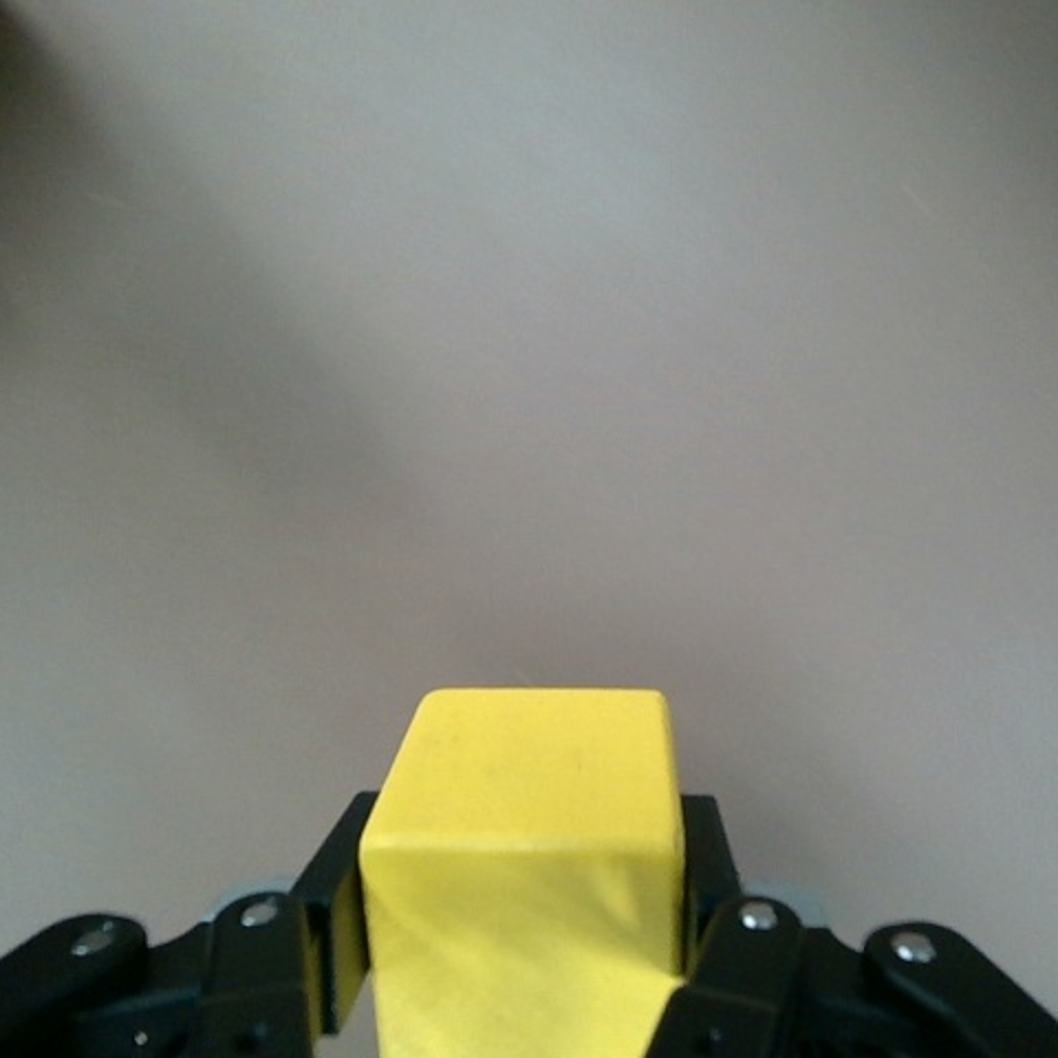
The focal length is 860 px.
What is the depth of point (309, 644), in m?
0.379
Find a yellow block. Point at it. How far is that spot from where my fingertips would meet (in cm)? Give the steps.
Where the fingertips would meet: at (540, 843), depth ≈ 16.4 cm
Yellow block: at (525, 832), depth ≈ 12.8 cm
Ahead = object depth - fingertip depth = 12.8 - 16.4 = -3.6 cm
Right of the fingertips ≈ 0.0 cm
Down from the fingertips ≈ -1.5 cm
Total distance = √(ahead² + right² + down²) = √((-3.6)² + 0.0² + (-1.5)²) = 3.9 cm
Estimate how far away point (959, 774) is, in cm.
35.8
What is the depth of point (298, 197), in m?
0.360
